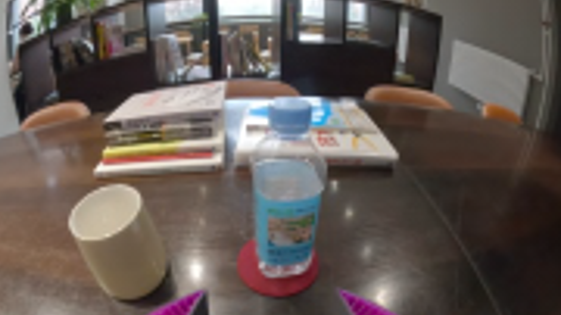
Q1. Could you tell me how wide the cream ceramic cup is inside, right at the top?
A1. about 3.0 in

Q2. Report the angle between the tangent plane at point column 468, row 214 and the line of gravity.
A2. about 90°

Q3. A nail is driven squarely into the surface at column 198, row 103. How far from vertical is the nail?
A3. about 2°

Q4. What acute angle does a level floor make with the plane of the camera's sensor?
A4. about 61°

